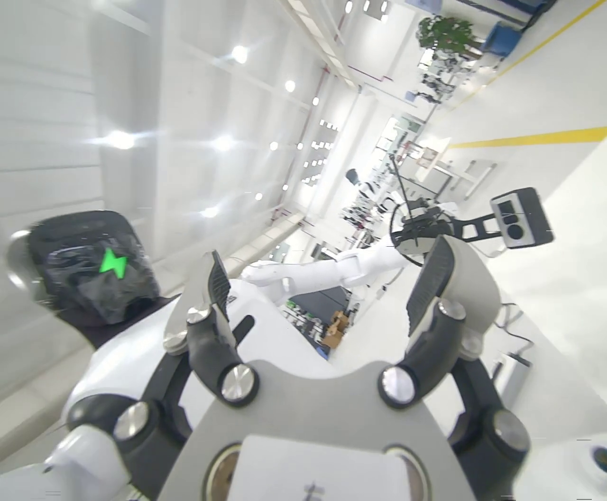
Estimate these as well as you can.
**i need the depth for the spot at pixel (484, 188)**
approximately 2.35 m

**i need the depth for the spot at pixel (132, 191)**
approximately 4.37 m

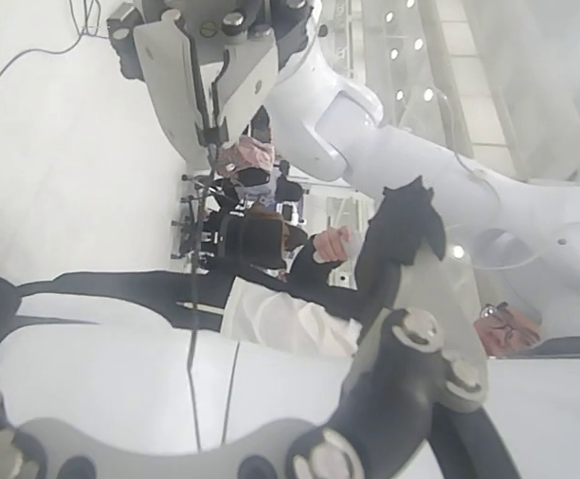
**i need the depth for the spot at pixel (496, 133)**
approximately 5.22 m

**i need the depth for the spot at pixel (226, 179)**
approximately 4.18 m

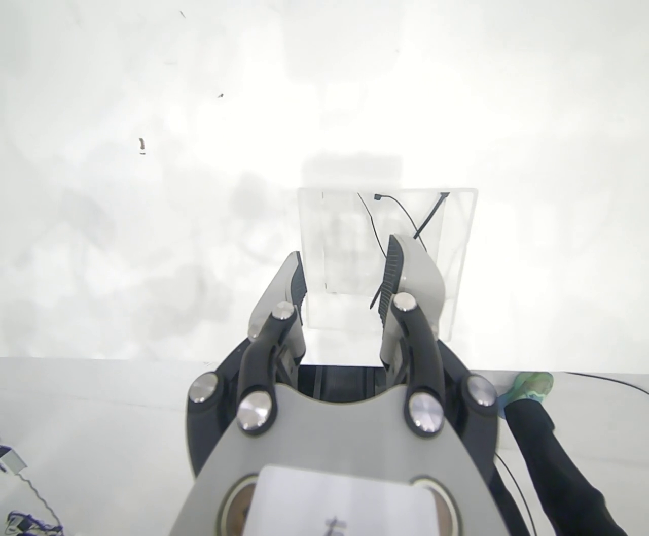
**i need the depth for the spot at pixel (446, 61)**
approximately 0.13 m

**i need the depth for the spot at pixel (81, 343)**
approximately 0.26 m

